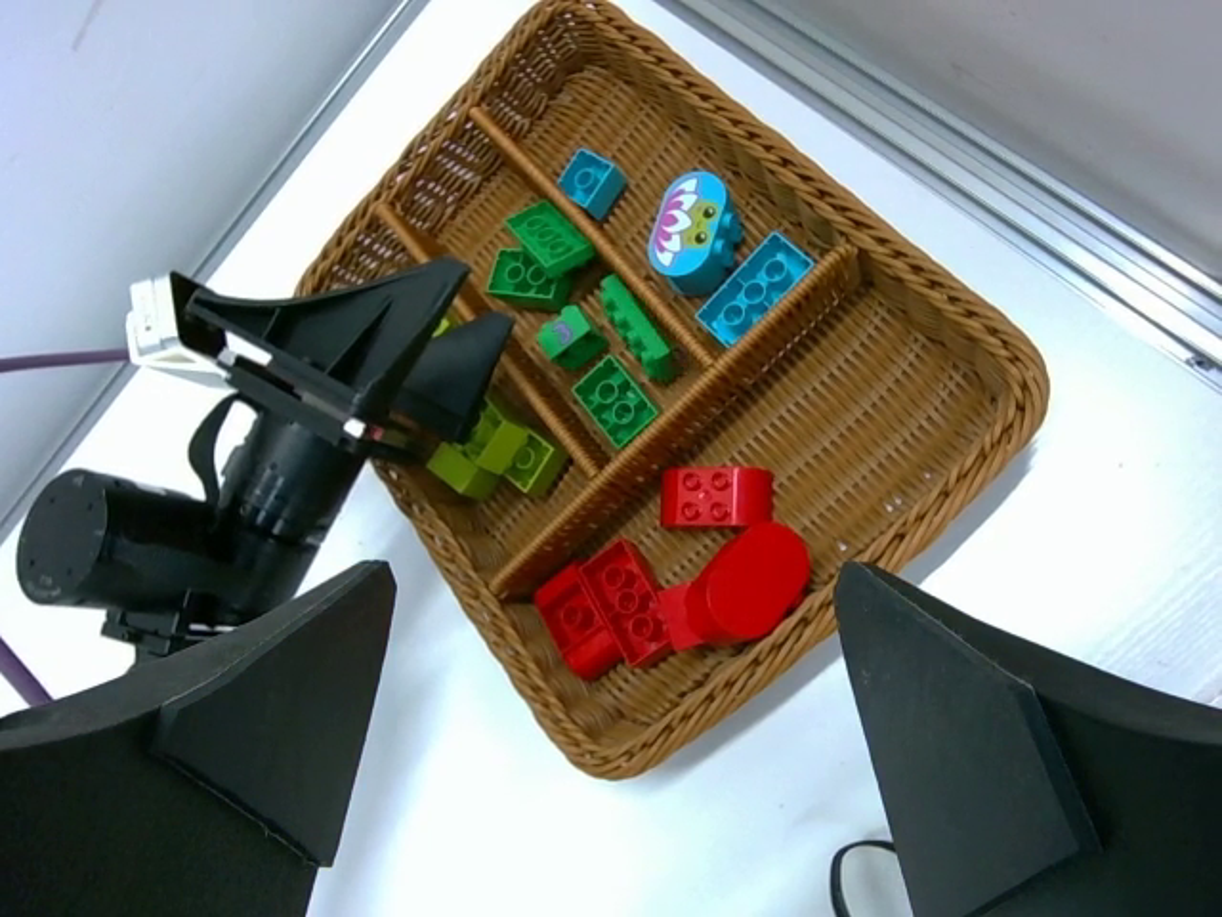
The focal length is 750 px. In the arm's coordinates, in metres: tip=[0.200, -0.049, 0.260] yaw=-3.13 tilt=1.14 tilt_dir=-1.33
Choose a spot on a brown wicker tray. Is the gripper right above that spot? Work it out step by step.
Brown wicker tray: pixel (881, 390)
Where the gripper would land: (845, 615)
Offset right in the image: about 0.028 m
Offset up in the image: about 0.116 m
Image right, in the arm's axes = (cos(yaw), sin(yaw)) = (cos(-3.13), sin(-3.13)) = (-1.000, -0.012)
Image up, in the arm's axes = (-sin(yaw), cos(yaw)) = (0.012, -1.000)
Move = offset right * image right + offset up * image up = 0.028 * (-1.000, -0.012) + 0.116 * (0.012, -1.000) = (-0.027, -0.116) m
New position = tip + move = (0.200, -0.049) + (-0.027, -0.116) = (0.173, -0.165) m
Length of the move = sqrt((-0.027)^2 + (-0.116)^2) = 0.119 m
Lined up (within 0.02 m)? 0.119 >= 0.02, so no
